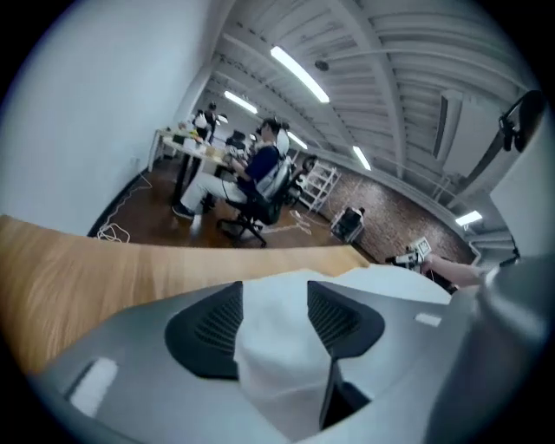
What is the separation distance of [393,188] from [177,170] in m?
6.089

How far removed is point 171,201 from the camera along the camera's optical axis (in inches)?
56.16

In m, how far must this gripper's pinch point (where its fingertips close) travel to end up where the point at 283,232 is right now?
2.151

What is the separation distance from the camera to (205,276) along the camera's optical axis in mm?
171

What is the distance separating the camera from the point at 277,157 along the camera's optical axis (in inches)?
43.10

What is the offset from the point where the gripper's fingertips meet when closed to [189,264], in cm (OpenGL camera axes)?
(-13.7, -1.4, -6.1)

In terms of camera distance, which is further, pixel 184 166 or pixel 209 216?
pixel 209 216

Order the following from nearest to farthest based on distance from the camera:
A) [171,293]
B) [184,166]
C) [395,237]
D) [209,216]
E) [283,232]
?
1. [171,293]
2. [184,166]
3. [209,216]
4. [283,232]
5. [395,237]

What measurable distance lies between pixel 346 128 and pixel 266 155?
3.679 meters

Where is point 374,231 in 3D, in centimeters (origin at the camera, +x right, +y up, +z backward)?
(336.1, -37.9, -384.2)

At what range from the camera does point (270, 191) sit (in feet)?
3.977

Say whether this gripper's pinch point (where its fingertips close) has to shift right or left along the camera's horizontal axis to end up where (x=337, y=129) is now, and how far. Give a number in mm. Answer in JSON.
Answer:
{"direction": "right", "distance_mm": 1744}

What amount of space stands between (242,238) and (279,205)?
61.8cm

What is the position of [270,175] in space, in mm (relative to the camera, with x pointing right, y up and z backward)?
(-48, 404, -1151)

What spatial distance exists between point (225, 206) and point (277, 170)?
3.961 ft

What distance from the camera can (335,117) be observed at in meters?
2.778

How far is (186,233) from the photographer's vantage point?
116.5cm

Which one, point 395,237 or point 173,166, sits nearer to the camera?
point 173,166

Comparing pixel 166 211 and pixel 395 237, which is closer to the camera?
pixel 166 211

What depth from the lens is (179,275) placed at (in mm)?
150

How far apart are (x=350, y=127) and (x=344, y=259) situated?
4121mm

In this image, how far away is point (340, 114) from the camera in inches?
104.68

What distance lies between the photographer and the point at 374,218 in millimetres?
3890

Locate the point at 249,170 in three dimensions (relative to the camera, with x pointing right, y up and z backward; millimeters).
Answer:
(-226, 429, -1080)

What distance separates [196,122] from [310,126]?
14.283 ft

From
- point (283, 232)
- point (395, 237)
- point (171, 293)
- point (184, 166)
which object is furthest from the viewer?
point (395, 237)

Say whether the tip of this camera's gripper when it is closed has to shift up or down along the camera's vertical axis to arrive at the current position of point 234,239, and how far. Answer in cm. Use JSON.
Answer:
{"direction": "down", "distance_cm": 17.3}
